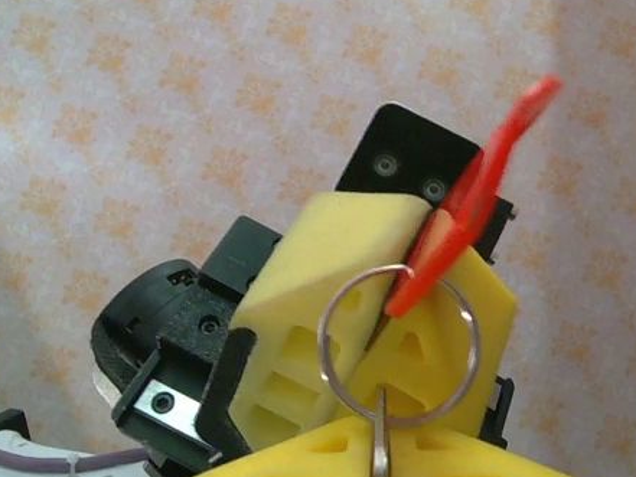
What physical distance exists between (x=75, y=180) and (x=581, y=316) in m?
0.627

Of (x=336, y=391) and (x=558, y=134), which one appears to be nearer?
(x=336, y=391)

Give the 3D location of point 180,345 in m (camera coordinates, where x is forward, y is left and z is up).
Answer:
(0.159, 0.037, -0.029)

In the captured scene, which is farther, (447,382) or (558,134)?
(558,134)

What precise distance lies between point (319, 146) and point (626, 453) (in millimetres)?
521

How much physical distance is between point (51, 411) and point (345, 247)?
71.4cm

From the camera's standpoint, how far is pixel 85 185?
27.68 inches

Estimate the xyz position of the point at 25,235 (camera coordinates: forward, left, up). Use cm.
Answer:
(71.0, 34.6, 0.4)

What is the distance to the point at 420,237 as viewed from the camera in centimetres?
9.2

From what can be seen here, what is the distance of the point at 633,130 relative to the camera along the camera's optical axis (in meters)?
0.642

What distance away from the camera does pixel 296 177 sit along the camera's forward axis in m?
0.679

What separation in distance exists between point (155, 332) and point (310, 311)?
0.496 feet

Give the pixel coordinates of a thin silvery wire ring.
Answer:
[476, 342]

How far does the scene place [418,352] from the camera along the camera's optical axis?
9.5cm

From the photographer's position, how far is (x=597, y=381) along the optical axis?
643 mm

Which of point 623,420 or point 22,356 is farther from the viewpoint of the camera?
point 22,356

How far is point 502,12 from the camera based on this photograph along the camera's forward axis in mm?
658

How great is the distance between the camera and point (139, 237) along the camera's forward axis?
69.6 centimetres
